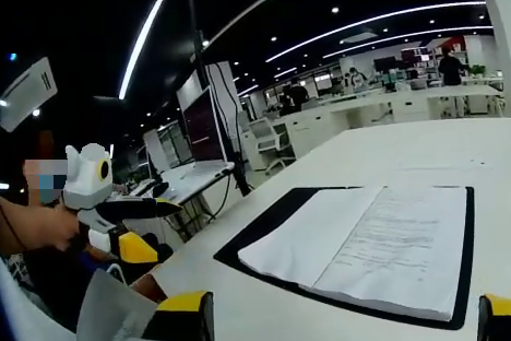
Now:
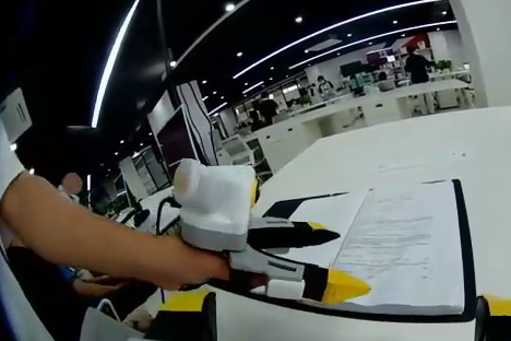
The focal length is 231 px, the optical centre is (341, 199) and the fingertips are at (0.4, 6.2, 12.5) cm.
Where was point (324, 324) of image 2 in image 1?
[323, 312]
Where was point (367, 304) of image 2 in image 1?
[362, 298]
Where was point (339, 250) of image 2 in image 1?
[343, 242]
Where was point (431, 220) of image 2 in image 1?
[437, 224]
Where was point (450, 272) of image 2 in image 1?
[445, 278]
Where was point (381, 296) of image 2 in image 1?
[377, 292]
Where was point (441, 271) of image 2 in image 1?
[437, 276]
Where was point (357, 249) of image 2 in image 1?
[361, 243]
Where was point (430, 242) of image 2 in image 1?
[432, 245]
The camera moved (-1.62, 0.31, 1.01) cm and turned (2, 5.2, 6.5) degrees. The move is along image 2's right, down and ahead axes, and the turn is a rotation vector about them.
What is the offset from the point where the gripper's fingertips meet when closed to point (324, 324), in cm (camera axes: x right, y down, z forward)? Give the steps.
Same point in image 1: (323, 312)
Lens distortion: too large to triangulate
Depth ≈ 25.4 cm
Right of the camera ≈ -2.0 cm
Down from the camera ≈ 15.3 cm
Offset = (right, down, depth) - fingertips = (-2.0, 15.3, 25.4) - (0.4, 6.2, 12.5) = (-2.4, 9.1, 12.9) cm
Between the fingers? no
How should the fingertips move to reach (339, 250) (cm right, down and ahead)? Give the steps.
Same point in image 1: (343, 242)
Lens distortion: too large to triangulate
Depth ≈ 35.7 cm
Right of the camera ≈ -0.4 cm
Down from the camera ≈ 8.1 cm
Offset = (right, down, depth) - fingertips = (-0.4, 8.1, 35.7) - (0.4, 6.2, 12.5) = (-0.8, 1.9, 23.2) cm
Between the fingers? no
